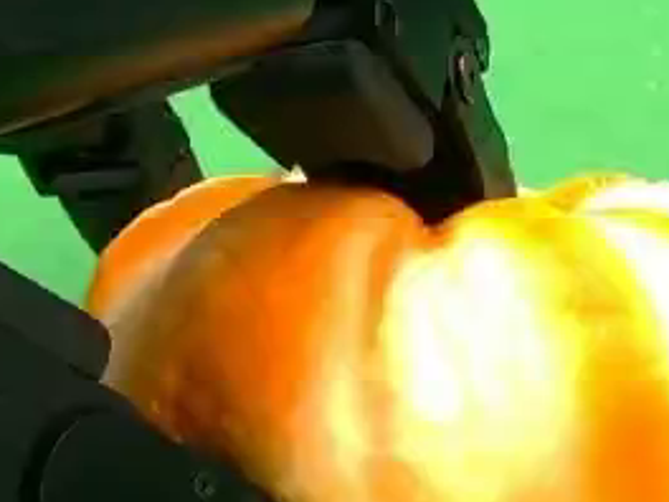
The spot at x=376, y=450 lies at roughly 12.0 cm from the camera.
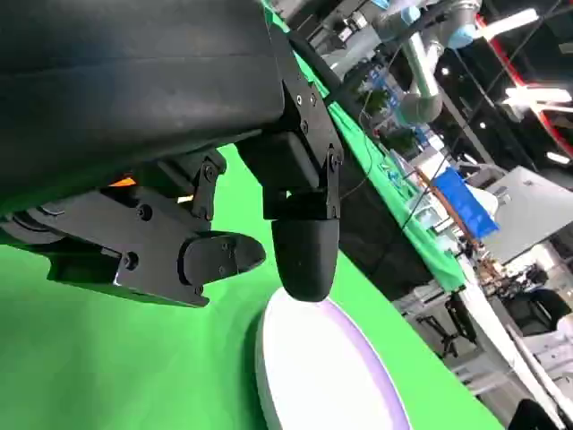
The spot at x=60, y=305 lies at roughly 17.5 cm from the camera.
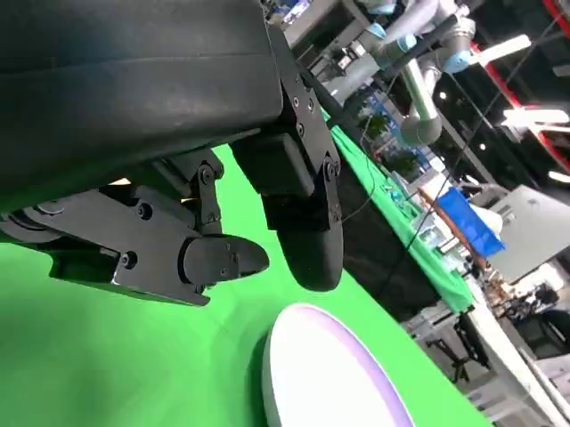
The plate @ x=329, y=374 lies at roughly 32.3 cm from the camera.
